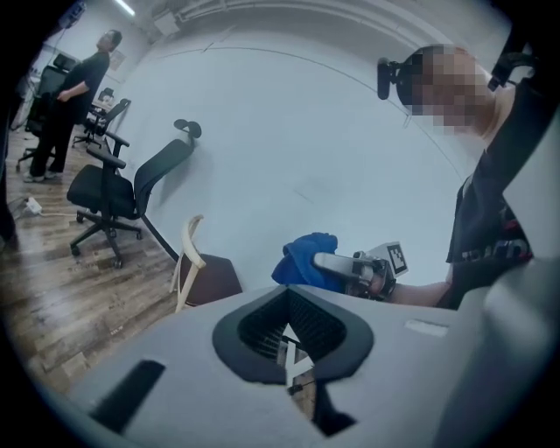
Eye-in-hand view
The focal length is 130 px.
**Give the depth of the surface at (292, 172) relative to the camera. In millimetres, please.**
811

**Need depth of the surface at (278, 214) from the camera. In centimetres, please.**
84.5

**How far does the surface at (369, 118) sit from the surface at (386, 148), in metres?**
0.249

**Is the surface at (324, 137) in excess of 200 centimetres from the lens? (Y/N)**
N

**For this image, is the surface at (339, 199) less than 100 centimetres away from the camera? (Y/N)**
Y

